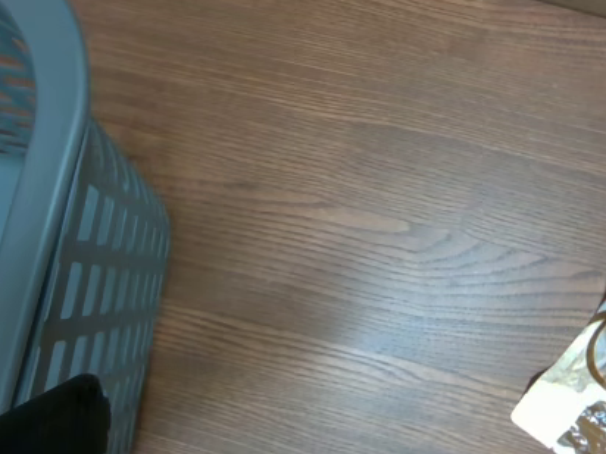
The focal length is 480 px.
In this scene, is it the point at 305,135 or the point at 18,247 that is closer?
the point at 18,247

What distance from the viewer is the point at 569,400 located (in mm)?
407

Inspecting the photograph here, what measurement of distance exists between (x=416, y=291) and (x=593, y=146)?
0.23m

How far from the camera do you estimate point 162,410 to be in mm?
426

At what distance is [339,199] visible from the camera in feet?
1.46

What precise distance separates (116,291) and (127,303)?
2.5 cm

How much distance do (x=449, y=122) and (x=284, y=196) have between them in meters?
0.17

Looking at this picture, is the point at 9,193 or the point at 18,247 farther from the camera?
the point at 9,193

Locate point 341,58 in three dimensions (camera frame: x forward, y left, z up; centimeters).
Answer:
(46.7, -3.9, 16.5)

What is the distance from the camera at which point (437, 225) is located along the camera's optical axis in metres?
0.44

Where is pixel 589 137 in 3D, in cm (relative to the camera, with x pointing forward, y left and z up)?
(44.3, -27.9, 8.8)

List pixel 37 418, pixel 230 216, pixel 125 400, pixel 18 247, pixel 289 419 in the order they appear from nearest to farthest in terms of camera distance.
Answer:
pixel 37 418 < pixel 125 400 < pixel 18 247 < pixel 289 419 < pixel 230 216

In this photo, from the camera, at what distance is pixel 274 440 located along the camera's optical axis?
16.41 inches

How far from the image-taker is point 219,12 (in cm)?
47.9

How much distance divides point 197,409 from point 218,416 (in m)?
0.02

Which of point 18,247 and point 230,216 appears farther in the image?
point 230,216

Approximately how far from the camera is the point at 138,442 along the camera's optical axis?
42.3 cm

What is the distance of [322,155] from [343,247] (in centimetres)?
9.0

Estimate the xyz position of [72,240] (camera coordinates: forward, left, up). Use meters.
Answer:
(0.224, 0.103, -0.006)

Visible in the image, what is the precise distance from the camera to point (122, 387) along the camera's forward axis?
9.5 cm

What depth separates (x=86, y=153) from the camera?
0.754ft

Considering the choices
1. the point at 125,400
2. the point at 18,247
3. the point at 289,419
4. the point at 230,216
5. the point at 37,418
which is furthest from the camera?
the point at 230,216

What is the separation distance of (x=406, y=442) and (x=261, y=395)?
0.442 ft
